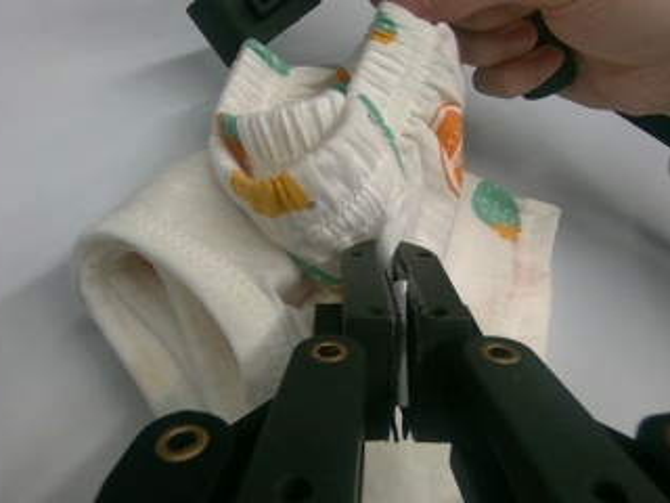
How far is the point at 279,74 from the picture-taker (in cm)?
13.7

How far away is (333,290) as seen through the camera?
10.5cm

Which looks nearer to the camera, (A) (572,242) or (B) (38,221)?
(B) (38,221)

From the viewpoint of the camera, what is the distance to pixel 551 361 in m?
0.155

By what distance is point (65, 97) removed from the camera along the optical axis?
152mm

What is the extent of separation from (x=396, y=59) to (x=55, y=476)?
0.126 meters

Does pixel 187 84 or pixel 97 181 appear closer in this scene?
pixel 97 181

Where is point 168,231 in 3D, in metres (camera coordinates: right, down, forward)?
(-0.035, -0.004, 0.098)

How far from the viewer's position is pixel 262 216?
9.4 centimetres

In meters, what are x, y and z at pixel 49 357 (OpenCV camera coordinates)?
(-0.063, 0.023, 0.101)

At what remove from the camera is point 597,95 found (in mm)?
196

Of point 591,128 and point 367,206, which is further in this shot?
point 591,128

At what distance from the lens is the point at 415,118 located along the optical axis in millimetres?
130

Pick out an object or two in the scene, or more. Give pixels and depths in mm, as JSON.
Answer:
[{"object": "gathered waistband", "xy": [352, 158], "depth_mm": 95}]

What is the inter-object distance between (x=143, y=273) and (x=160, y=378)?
0.023 meters

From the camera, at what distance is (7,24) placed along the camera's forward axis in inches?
6.51

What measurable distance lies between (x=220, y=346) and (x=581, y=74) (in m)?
0.190

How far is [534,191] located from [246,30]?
15.7 centimetres
